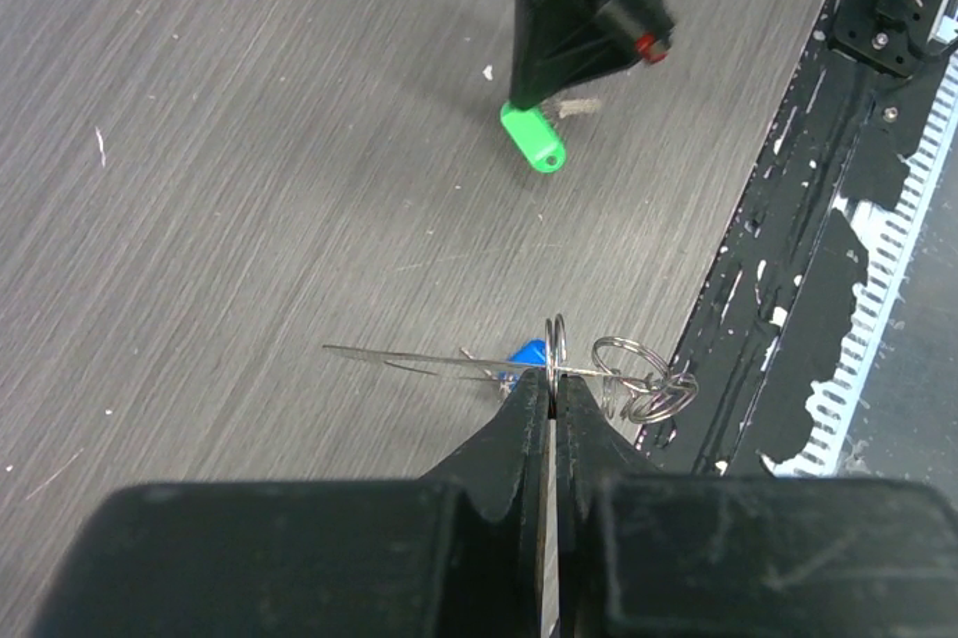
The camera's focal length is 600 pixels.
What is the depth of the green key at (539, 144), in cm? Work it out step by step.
True size ~ 4.1 cm
Edge pixels: (515, 109), (556, 168)
Apparent size = sqrt((556 - 515)**2 + (168 - 109)**2) = 72 px
Depth = focal length * true size / apparent size = 600 * 4.1 / 72 = 34.2 cm
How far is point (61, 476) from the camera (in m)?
0.331
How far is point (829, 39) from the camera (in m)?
0.440
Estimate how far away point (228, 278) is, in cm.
35.9
